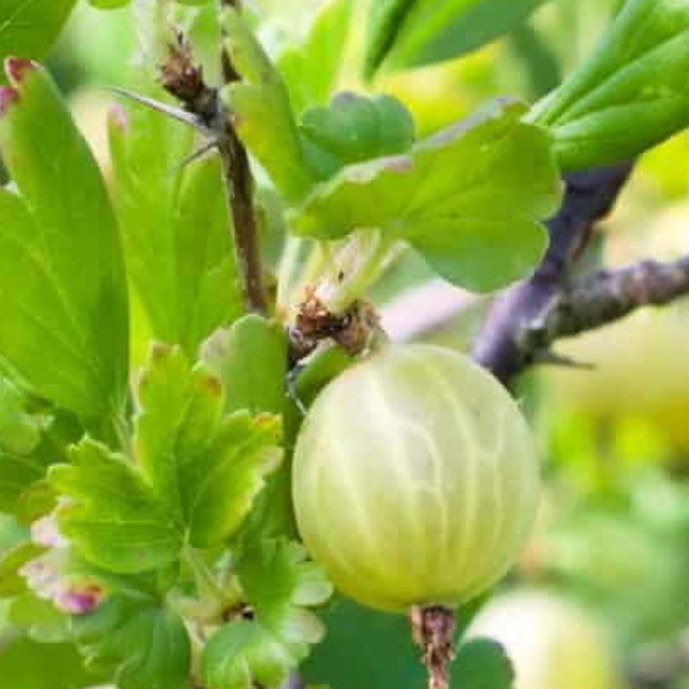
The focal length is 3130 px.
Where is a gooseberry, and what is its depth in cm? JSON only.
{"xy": [414, 484], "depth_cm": 20.8}
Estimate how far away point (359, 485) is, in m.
0.210
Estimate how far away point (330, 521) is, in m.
0.212
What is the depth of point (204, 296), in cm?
22.8
